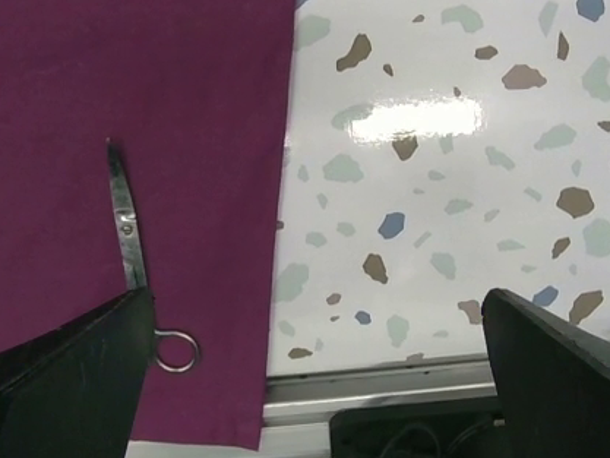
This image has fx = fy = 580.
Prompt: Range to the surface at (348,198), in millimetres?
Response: approx. 288 mm

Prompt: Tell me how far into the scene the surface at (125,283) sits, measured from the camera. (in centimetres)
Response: approx. 30.2 cm

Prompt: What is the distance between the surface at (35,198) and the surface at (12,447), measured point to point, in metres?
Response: approx. 0.222 m

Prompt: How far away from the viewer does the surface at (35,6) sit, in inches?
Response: approx. 9.7 in

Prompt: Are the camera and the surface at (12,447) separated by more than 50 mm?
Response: yes

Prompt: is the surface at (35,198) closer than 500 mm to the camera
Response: yes

